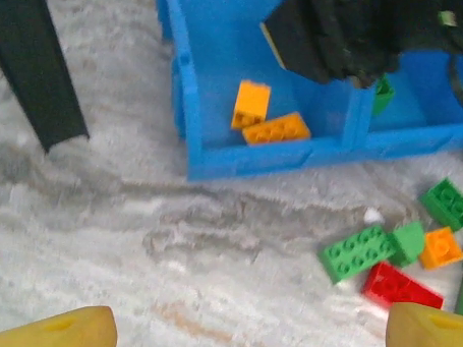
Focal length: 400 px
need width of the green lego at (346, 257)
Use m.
0.031 metres

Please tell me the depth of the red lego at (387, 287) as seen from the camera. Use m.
0.356 metres

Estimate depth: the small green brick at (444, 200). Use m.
0.401 metres

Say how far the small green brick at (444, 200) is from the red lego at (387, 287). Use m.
0.114 metres

